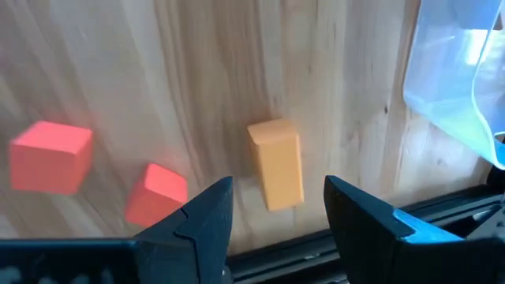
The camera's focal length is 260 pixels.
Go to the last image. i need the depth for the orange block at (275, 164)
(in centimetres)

17.2 cm

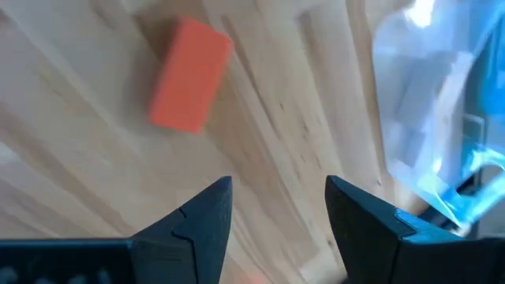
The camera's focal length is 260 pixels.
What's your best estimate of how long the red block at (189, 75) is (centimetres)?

6.1 cm

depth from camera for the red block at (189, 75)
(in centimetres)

14.2 cm

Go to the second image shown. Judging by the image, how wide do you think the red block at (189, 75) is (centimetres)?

3.1 cm

